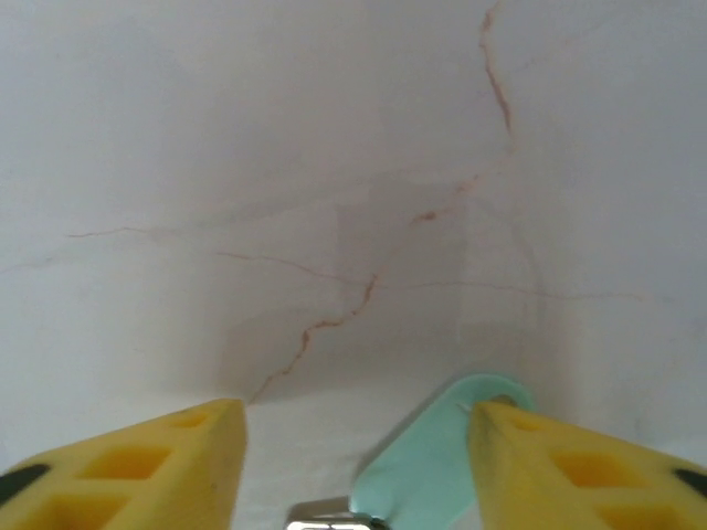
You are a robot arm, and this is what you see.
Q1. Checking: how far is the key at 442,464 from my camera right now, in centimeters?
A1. Maybe 9.8 centimeters.

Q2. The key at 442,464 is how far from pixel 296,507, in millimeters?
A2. Roughly 36 millimeters.

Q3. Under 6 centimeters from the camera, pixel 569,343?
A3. No.

